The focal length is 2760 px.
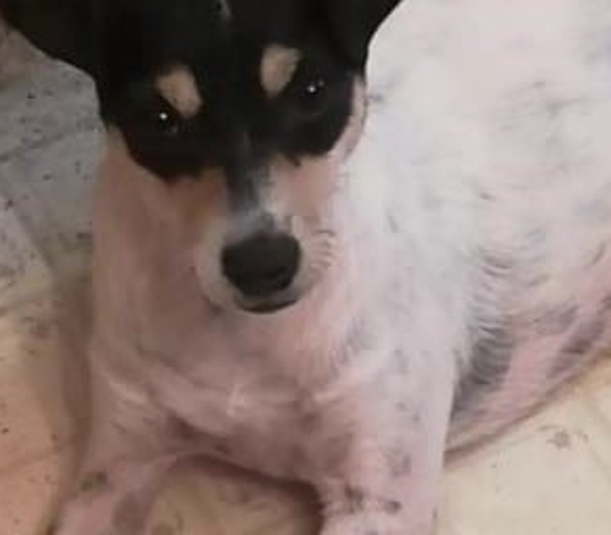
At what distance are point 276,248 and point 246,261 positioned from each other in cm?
2

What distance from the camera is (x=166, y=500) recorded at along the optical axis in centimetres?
224

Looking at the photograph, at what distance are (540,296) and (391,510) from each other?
21 centimetres

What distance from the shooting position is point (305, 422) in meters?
2.08

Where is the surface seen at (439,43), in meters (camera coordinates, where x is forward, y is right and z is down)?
(2.15, 0.10, -0.18)

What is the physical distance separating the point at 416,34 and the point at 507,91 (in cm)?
8

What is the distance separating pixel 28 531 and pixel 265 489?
0.19 meters

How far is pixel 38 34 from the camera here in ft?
6.10

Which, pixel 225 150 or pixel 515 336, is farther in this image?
pixel 515 336

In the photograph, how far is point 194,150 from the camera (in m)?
1.85

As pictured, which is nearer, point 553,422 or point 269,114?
point 269,114

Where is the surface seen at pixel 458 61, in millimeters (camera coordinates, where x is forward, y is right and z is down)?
(2148, 119, -161)

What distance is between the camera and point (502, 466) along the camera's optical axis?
223 cm

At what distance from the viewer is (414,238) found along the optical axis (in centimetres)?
208

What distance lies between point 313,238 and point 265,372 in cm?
17

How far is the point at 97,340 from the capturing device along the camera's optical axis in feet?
6.97

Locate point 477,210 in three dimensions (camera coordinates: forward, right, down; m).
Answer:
(2.12, 0.13, -0.04)

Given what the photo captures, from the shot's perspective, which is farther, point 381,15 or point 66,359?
point 66,359

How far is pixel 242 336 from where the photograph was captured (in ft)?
6.67

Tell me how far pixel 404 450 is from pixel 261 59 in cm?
39

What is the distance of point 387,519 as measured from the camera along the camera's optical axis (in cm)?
210
